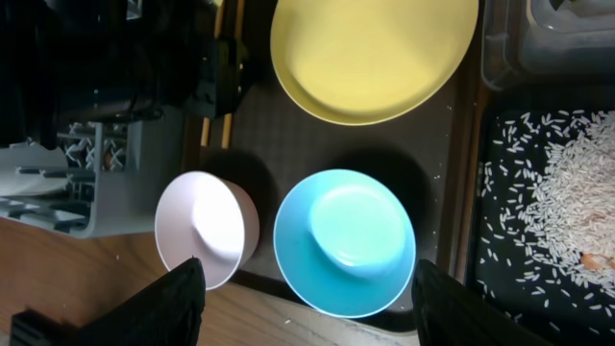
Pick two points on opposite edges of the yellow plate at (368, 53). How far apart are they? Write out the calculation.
Physical size ≈ 17.1 cm
Opposite edges: (273, 62), (459, 62)
Size in pixels = 459 − 273 = 186 px
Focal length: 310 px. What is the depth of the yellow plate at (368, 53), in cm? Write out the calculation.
Depth = focal length × physical size ÷ size in pixels = 310 × 17.1 ÷ 186 = 28.5 cm
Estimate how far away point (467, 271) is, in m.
0.254
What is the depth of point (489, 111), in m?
0.251
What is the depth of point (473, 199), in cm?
25.4
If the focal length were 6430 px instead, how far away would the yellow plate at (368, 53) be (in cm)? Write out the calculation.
Depth = focal length × physical size ÷ size in pixels = 6430 × 17.1 ÷ 186 = 591.1 cm
